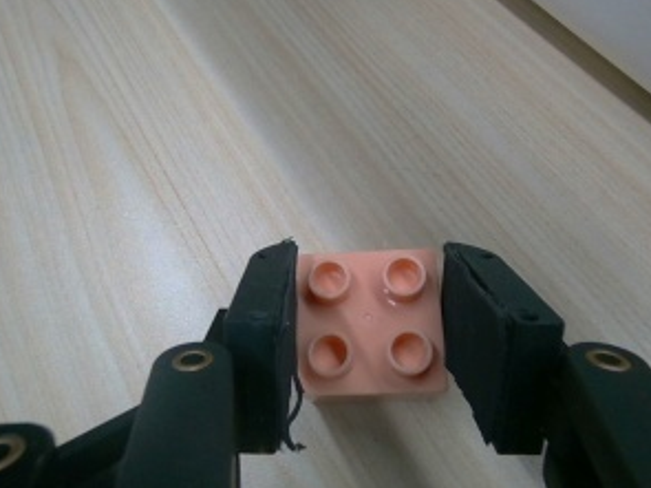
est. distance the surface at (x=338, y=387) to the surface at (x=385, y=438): 3.6 cm
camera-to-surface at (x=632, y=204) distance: 12.8 cm
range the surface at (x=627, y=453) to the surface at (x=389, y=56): 13.6 cm
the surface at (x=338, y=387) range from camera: 8.6 cm
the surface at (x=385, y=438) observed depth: 11.3 cm
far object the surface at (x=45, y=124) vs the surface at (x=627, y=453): the surface at (x=45, y=124)
